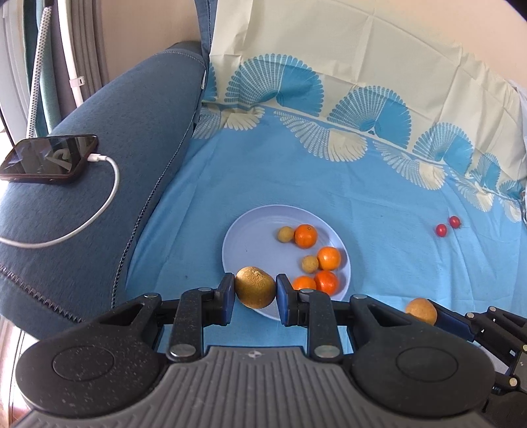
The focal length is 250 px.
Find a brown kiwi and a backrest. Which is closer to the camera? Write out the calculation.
Brown kiwi: at (255, 287), depth ≈ 12.9 cm
Backrest: at (362, 66), depth ≈ 49.5 cm
Depths: 12.9 < 49.5
Closer: brown kiwi
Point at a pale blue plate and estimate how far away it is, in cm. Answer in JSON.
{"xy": [250, 230], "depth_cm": 37.5}
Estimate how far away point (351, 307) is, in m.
0.090
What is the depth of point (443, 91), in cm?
49.0
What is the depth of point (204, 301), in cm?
9.9
